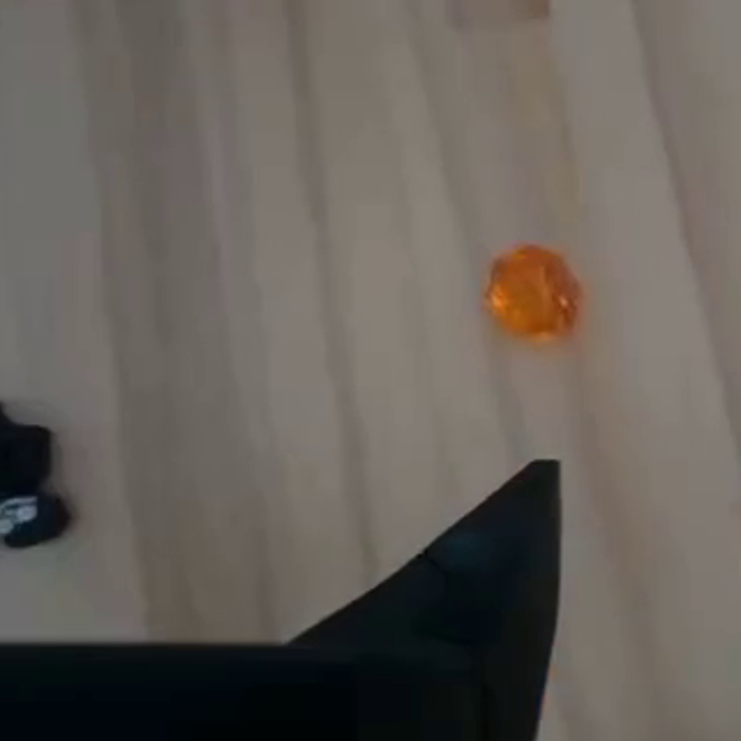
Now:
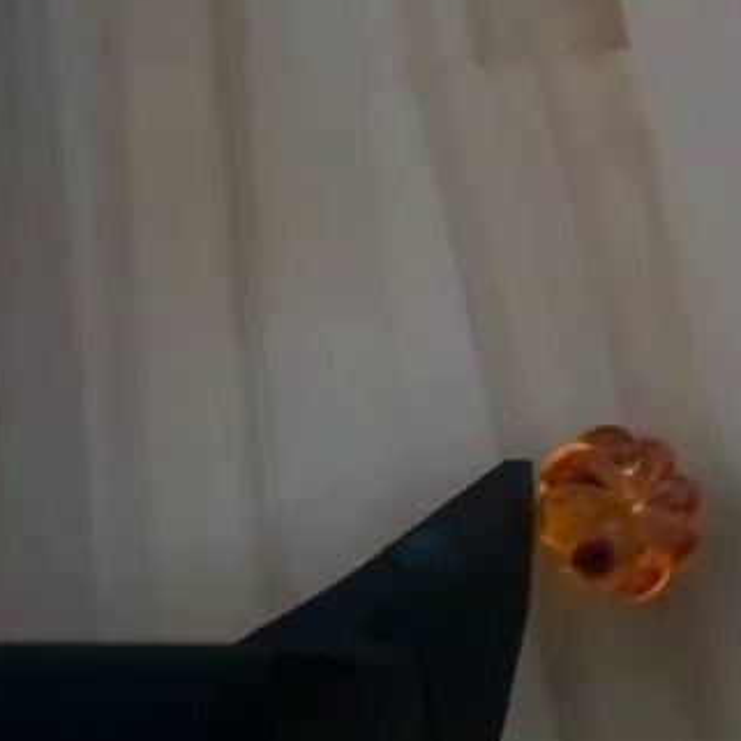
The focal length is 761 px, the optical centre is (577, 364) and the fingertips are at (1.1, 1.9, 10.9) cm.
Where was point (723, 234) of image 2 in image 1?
[607, 141]
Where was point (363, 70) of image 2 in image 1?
[379, 30]
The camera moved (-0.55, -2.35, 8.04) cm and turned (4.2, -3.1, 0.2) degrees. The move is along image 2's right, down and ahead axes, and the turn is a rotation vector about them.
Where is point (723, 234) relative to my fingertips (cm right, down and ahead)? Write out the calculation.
In image 1: (607, 141)
Lens distortion: small
Corrected for the turn = (607, 141) rotated by (-4.2, 3.1, -0.2) degrees = (647, 200)
Shift in x = 647 - 723 = -76 px
Pixels from centre = 647 - 577 = 70 px
Depth = (focal length · move right - pixels from centre · move ahead) / shift = (761 · (-0.55) - 70 · 8.04) / (-76) = (-418.55 - 562.8) / (-76) = -981.35 / (-76) = 12.9 cm
Right of the camera = (x - centre x) · depth / focal length = (723 - 577) · 12.9 / 761 = 2.5 cm
Down from the camera = (y - centre y) · depth / focal length = (234 - 364) · 12.9 / 761 = -2.2 cm
Offset = (right, down, depth) - fingertips = (2.5, -2.2, 12.9) - (1.1, 1.9, 10.9) = (1.4, -4.1, 2.0) cm
Would closing now pinch that exact spot? no
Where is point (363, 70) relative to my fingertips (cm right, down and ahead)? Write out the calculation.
In image 1: (379, 30)
Lens distortion: small
Corrected for the turn = (379, 30) rotated by (-4.2, 3.1, -0.2) degrees = (426, 99)
Shift in x = 426 - 363 = 63 px
Pixels from centre = 426 - 577 = -151 px
Depth = (focal length · move right - pixels from centre · move ahead) / shift = (761 · (-0.55) - (-151) · 8.04) / 63 = (-418.55 - (-1214.04)) / 63 = 795.49 / 63 = 12.6 cm
Right of the camera = (x - centre x) · depth / focal length = (363 - 577) · 12.6 / 761 = -3.5 cm
Down from the camera = (y - centre y) · depth / focal length = (70 - 364) · 12.6 / 761 = -4.9 cm
Offset = (right, down, depth) - fingertips = (-3.5, -4.9, 12.6) - (1.1, 1.9, 10.9) = (-4.6, -6.8, 1.7) cm
Would closing now pinch that exact spot? no
